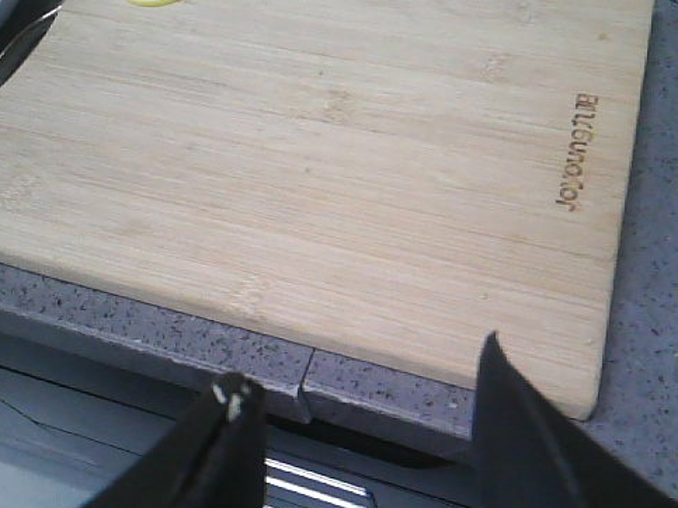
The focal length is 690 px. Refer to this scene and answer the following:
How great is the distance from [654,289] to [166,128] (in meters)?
0.241

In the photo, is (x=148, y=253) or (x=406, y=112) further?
(x=406, y=112)

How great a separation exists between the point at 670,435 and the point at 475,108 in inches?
6.58

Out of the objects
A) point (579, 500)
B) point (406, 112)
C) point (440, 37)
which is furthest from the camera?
point (440, 37)

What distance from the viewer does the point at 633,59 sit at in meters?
0.340

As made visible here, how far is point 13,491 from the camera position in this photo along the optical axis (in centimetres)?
115.6

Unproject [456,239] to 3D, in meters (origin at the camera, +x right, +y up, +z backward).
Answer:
(0.051, 0.006, -0.297)

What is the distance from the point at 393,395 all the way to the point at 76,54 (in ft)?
0.853

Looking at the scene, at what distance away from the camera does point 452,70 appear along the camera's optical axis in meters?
0.349

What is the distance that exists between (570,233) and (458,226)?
4.7cm

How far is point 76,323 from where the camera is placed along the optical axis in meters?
0.314

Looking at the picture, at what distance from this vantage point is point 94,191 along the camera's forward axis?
333 mm

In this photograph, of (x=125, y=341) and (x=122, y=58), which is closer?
(x=125, y=341)

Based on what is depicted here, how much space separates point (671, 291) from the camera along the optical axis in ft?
0.957

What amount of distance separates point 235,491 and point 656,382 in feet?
0.738

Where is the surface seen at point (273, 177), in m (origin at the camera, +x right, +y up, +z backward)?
(-0.031, 0.036, -0.325)

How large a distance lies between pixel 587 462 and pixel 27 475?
126.0 cm

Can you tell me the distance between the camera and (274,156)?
332 mm

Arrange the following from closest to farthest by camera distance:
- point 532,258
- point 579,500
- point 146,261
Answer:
point 579,500
point 532,258
point 146,261

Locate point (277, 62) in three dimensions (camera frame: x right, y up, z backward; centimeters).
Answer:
(-3.3, 10.2, -36.5)

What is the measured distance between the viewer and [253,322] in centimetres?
29.0

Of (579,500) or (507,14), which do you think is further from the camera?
(507,14)

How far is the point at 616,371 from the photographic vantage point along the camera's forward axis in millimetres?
276
